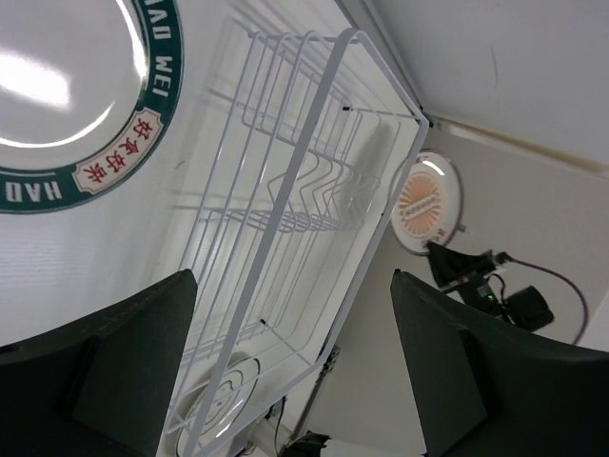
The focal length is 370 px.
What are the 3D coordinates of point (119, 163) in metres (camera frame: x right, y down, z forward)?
(-0.136, -0.047, 0.268)

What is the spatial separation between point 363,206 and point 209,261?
0.44 meters

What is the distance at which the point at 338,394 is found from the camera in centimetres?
115.8

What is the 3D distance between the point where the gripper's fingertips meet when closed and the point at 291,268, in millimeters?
479

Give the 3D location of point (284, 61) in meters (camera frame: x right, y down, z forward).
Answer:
(-0.025, -0.175, 0.388)

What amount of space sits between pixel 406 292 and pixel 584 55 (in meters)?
0.54

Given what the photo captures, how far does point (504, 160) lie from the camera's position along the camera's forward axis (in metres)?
1.02

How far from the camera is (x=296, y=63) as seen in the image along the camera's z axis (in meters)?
0.39

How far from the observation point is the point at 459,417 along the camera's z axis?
0.269 feet

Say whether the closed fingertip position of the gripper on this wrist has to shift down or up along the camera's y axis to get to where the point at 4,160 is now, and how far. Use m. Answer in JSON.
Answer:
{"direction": "up", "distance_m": 0.058}

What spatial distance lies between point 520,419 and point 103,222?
30.1 centimetres

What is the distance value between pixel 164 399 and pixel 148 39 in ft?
0.77

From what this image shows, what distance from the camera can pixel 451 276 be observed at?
0.68 metres

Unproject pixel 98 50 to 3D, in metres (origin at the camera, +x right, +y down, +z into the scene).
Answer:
(-0.131, -0.111, 0.230)

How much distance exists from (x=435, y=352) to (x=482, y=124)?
3.338ft

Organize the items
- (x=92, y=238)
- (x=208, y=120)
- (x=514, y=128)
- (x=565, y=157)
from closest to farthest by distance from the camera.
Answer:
(x=92, y=238)
(x=208, y=120)
(x=514, y=128)
(x=565, y=157)

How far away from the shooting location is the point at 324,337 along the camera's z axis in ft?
3.22

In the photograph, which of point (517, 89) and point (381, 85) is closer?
point (381, 85)

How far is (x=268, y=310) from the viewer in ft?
2.02

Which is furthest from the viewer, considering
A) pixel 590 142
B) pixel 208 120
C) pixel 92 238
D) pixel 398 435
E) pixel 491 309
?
pixel 398 435

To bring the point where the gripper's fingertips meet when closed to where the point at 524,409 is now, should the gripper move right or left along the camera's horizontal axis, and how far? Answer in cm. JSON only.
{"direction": "right", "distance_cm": 4.1}

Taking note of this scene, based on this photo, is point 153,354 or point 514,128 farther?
point 514,128

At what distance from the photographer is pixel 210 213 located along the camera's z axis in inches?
15.25

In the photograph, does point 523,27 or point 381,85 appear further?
point 381,85

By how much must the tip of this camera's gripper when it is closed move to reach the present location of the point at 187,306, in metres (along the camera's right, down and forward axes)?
(-0.038, 0.010, -0.011)

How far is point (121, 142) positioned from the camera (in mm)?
265

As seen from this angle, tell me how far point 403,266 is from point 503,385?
109.3cm
